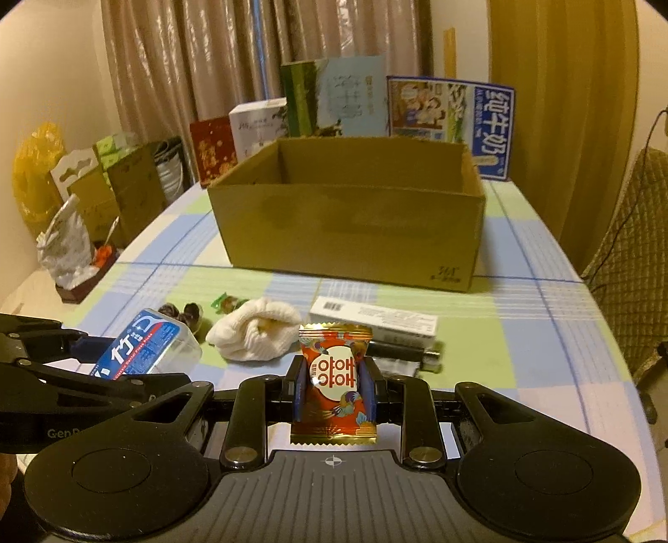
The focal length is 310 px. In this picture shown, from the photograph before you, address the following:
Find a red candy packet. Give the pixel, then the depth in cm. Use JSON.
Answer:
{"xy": [334, 385], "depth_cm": 12.5}

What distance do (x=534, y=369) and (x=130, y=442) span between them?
13.17 inches

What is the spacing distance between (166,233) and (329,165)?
34.4 centimetres

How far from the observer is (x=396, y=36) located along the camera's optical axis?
1160 millimetres

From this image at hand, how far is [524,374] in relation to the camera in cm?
26.1

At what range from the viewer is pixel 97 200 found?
38.73 inches

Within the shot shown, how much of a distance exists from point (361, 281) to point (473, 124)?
1.499 feet

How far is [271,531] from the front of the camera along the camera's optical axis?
0.035 meters

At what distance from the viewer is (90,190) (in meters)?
0.956

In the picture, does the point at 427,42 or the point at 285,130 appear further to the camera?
the point at 427,42

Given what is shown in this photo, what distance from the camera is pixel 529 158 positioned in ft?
2.206

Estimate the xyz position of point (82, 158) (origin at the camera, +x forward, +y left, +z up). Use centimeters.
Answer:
(113.5, 127.1, 59.8)

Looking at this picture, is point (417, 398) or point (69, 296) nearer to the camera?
point (417, 398)

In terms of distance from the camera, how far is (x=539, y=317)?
0.318 metres

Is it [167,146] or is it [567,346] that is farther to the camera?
[167,146]

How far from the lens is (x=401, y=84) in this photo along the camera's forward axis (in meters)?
0.565

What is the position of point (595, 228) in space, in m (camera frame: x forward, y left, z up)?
(0.748, -0.845, 0.153)

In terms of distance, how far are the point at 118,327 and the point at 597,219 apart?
1.224 meters
